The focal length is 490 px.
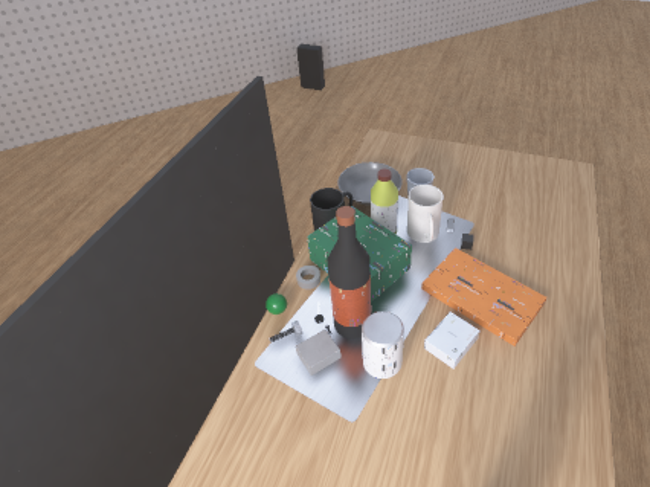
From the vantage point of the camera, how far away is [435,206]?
1057 millimetres

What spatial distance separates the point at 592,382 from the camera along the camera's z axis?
2.826 ft

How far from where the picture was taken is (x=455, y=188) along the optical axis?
1.26 meters

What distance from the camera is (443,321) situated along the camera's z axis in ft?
3.11

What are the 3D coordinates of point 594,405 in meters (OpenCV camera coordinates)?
(0.470, 0.283, 0.833)

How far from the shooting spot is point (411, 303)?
3.339ft

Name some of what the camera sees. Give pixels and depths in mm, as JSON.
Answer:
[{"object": "bowl", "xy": [363, 180], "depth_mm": 1300}, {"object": "box", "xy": [484, 295], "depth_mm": 988}, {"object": "block", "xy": [318, 351], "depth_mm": 926}, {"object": "bottle", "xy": [348, 277], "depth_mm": 839}]

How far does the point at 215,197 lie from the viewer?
1.42 metres

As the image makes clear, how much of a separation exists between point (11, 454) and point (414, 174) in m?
0.98

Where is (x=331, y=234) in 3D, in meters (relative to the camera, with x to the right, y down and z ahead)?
(0.016, -0.021, 1.068)

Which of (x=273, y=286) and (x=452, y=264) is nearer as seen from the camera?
(x=452, y=264)

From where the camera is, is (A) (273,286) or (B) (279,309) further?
(A) (273,286)

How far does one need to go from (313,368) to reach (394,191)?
0.41 m

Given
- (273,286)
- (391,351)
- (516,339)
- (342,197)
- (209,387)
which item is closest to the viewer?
(391,351)

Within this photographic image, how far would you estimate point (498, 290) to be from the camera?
0.99 metres

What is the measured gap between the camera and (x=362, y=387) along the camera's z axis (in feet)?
2.96

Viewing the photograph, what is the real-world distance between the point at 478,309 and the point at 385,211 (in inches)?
11.49

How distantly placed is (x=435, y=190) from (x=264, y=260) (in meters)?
0.90
